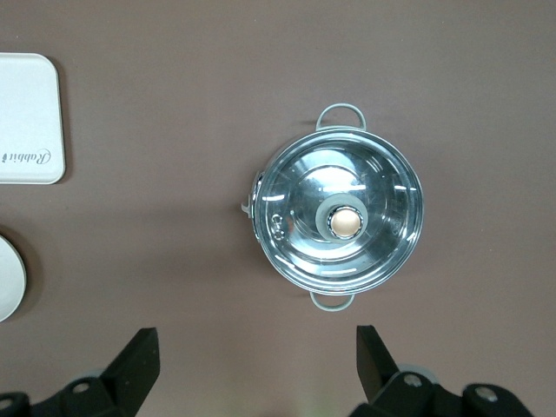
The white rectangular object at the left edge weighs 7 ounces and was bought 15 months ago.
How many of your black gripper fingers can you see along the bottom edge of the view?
Two fingers
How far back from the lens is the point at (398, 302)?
approx. 63.7 cm
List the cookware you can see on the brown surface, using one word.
Pot
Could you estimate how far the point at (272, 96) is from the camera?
approx. 57.7 cm
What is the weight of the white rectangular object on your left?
It weighs 7 ounces.
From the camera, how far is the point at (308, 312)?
approx. 64.2 cm
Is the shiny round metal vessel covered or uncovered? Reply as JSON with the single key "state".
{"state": "covered"}
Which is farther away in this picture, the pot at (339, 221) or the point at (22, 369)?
the point at (22, 369)
